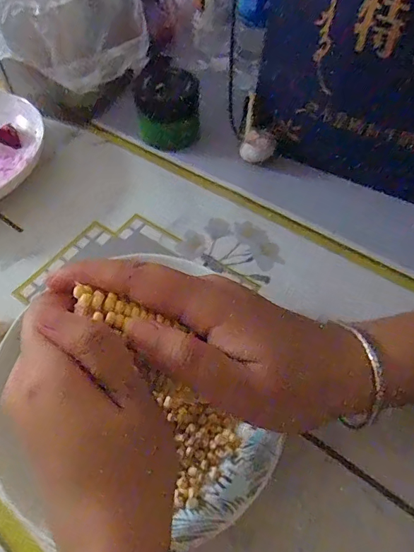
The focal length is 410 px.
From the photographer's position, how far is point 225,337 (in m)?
0.201

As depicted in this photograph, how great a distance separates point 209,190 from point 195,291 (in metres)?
0.241

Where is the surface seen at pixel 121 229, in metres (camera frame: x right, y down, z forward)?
(-0.087, -0.047, 0.397)

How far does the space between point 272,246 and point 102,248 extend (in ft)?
0.532

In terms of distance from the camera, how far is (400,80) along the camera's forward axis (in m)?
0.327

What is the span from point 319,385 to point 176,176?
0.298 metres

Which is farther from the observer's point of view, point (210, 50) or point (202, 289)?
point (210, 50)

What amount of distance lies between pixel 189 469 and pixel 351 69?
330mm

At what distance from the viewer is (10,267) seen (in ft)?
1.224

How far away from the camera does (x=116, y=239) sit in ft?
1.283

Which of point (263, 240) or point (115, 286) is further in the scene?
point (263, 240)

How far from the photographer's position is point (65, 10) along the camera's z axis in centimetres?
36.8

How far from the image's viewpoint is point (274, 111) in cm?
41.8

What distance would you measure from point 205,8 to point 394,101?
0.948 feet

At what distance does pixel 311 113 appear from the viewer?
1.304ft

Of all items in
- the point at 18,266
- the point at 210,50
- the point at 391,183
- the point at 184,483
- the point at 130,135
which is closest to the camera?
the point at 184,483

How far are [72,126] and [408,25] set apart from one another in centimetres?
36.6

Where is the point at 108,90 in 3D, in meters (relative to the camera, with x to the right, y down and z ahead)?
(-0.109, -0.205, 0.424)

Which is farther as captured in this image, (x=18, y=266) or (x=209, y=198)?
(x=209, y=198)

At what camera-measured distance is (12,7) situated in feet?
1.197

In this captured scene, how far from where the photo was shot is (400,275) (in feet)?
1.229

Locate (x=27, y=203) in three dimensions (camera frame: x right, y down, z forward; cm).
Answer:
(-19.3, -7.8, 41.3)

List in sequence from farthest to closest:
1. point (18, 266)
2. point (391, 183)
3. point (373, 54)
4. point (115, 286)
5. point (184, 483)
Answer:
point (391, 183)
point (18, 266)
point (373, 54)
point (184, 483)
point (115, 286)
